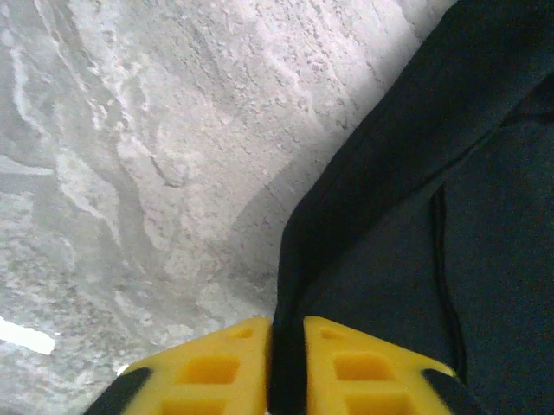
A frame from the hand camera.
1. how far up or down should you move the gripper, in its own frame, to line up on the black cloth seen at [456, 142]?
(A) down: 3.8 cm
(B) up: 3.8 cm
B
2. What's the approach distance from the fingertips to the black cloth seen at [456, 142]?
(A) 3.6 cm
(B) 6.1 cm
B
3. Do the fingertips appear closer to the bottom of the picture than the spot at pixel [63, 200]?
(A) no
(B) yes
B
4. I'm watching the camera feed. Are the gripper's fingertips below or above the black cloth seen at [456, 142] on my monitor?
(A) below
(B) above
A
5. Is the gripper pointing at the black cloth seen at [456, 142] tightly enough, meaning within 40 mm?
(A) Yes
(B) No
B
